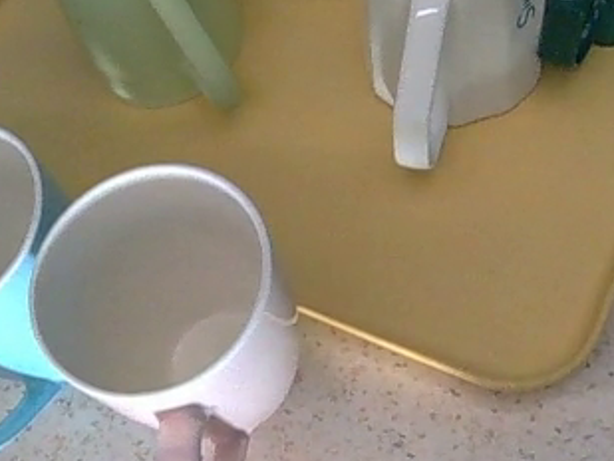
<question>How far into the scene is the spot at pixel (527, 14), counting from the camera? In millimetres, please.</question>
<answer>321 millimetres</answer>
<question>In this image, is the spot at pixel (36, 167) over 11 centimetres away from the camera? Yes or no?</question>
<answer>Yes</answer>
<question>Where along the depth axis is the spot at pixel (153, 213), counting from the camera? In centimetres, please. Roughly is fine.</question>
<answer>27 centimetres</answer>
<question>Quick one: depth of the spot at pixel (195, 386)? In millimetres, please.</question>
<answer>225 millimetres</answer>
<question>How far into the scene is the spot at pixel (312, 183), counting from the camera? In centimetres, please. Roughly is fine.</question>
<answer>36 centimetres</answer>
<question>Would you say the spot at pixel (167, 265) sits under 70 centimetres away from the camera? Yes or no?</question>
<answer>Yes</answer>
